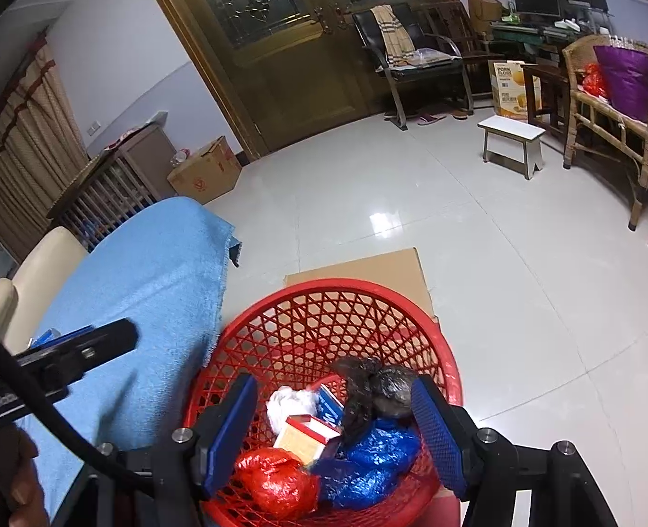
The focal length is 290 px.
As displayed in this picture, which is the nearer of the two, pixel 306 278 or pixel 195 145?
pixel 306 278

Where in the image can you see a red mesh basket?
[327,292]

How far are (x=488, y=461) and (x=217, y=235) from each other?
1.291 feet

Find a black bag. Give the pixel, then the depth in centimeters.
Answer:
(374, 383), 23.8 centimeters

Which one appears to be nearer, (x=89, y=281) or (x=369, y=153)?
(x=89, y=281)

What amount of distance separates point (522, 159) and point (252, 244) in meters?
1.427

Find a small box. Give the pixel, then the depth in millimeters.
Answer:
(308,440), 228 millimeters

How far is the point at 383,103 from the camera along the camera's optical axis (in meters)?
2.268

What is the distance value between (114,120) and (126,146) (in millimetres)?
782

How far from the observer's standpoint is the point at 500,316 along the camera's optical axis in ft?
2.440

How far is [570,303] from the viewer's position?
0.660 meters

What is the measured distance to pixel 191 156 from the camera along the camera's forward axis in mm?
2155

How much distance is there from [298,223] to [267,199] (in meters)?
0.473

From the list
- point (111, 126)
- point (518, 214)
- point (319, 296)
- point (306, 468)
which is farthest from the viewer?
point (111, 126)

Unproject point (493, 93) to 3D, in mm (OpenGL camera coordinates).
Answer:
(1213, 1298, -1604)

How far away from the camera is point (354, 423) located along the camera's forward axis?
0.780 ft

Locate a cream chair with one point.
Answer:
[38, 268]

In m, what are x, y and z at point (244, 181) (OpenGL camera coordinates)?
(-0.644, 0.678, -2.240)

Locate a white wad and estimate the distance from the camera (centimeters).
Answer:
(289, 404), 29.5 centimeters

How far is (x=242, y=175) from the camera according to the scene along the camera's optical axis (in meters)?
2.365

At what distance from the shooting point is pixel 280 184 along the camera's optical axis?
190.2 cm

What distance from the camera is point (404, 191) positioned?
4.408 ft

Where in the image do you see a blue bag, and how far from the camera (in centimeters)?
(374,463), 21.5 centimeters
